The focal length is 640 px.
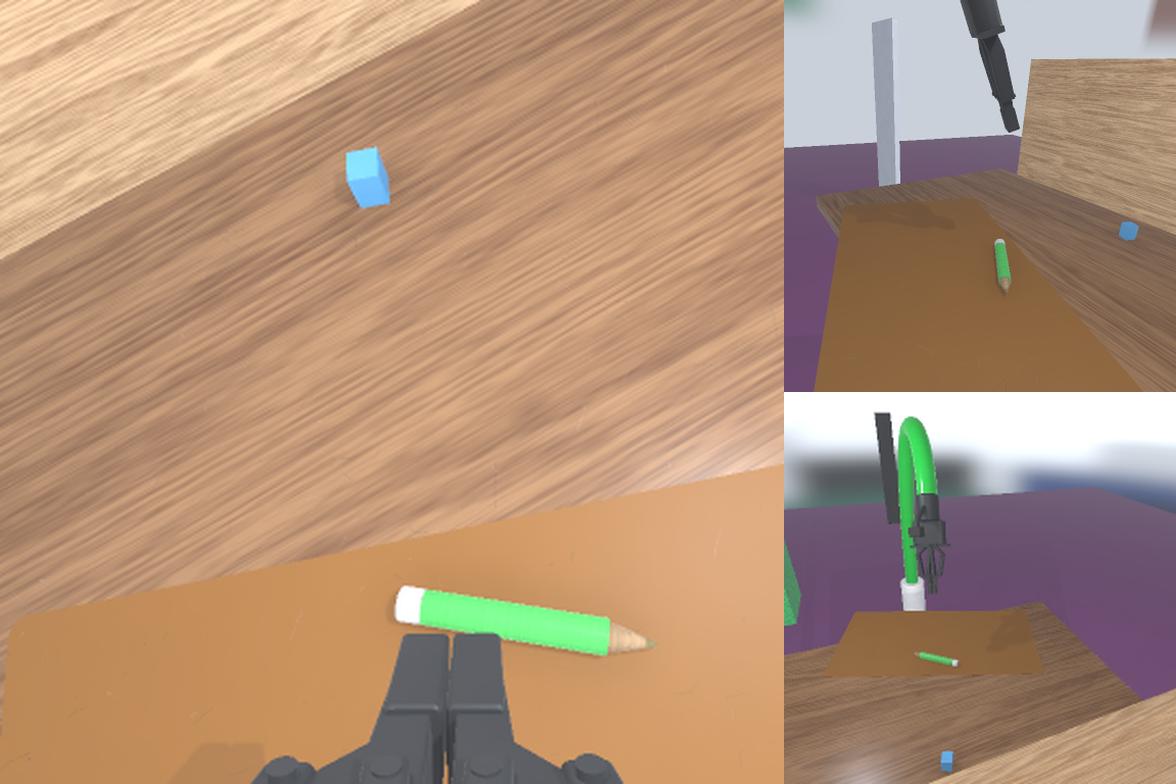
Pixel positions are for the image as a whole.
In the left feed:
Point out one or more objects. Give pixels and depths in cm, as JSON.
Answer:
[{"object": "block", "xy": [366, 178], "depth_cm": 43.1}, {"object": "marker", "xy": [517, 621], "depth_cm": 32.6}]

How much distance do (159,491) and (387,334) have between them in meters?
0.173

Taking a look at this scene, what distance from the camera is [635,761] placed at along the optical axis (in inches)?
12.09

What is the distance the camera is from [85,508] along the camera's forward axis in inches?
17.18

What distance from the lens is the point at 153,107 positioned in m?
0.579

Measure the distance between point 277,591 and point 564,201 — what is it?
30.7 cm

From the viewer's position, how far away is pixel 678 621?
12.65 inches

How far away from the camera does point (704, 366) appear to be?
361 millimetres

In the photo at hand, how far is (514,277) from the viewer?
0.413 metres

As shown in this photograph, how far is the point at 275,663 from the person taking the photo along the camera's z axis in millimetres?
371

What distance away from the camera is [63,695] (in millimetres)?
398

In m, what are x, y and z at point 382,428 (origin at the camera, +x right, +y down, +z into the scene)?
(-0.004, 0.022, 0.402)

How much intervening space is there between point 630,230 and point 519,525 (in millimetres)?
205

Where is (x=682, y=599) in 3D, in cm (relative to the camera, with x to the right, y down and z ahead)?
(15.5, 11.0, 32.4)
